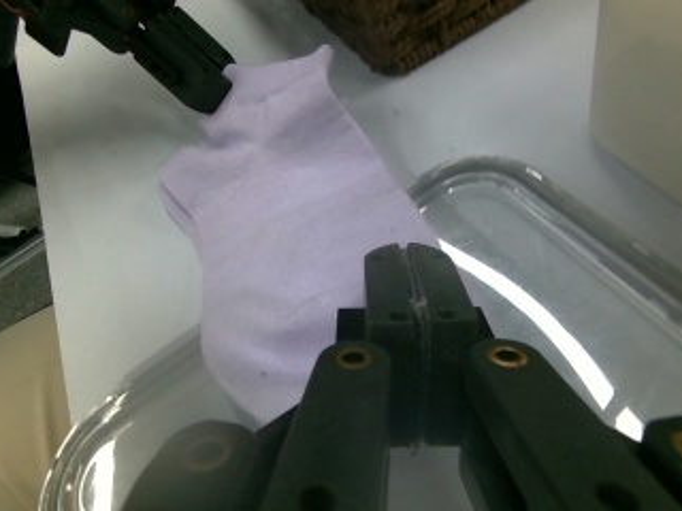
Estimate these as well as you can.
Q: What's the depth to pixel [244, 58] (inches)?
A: 10.6 inches
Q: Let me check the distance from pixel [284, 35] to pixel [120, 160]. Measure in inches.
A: 4.6 inches
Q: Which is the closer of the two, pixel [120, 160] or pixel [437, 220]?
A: pixel [437, 220]
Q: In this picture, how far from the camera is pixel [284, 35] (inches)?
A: 10.6 inches
